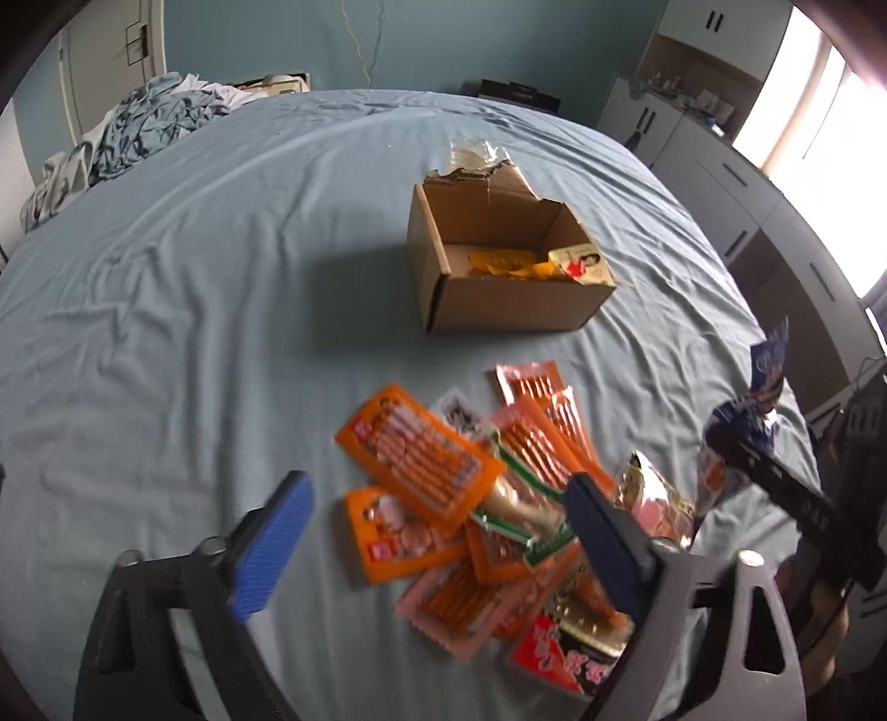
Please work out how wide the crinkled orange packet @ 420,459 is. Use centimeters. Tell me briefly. 6.3 centimeters wide.
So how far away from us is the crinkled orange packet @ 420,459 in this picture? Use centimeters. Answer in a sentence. The camera is 23.6 centimeters from the crinkled orange packet @ 420,459.
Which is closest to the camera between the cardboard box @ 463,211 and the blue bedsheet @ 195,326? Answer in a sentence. The nearer one is the blue bedsheet.
